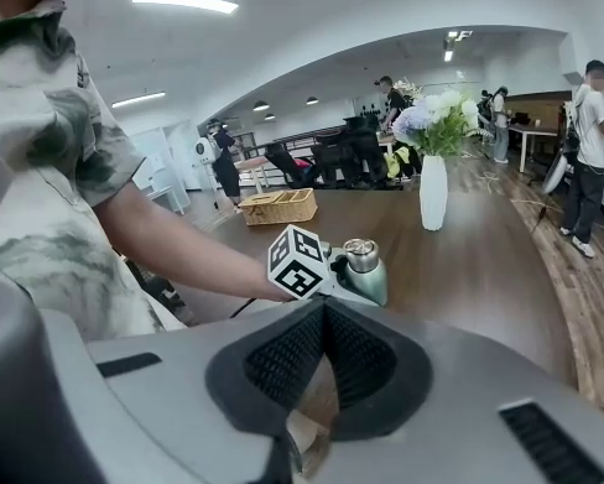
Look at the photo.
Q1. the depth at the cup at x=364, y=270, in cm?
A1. Roughly 29.2cm.

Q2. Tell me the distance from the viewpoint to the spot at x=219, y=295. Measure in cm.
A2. Its depth is about 51.0cm.

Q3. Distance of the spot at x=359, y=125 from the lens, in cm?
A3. Close to 166.2cm.

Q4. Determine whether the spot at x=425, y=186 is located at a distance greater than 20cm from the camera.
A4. yes

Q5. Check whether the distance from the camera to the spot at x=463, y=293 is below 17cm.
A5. no

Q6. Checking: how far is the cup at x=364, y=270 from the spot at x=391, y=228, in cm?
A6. About 31.1cm.

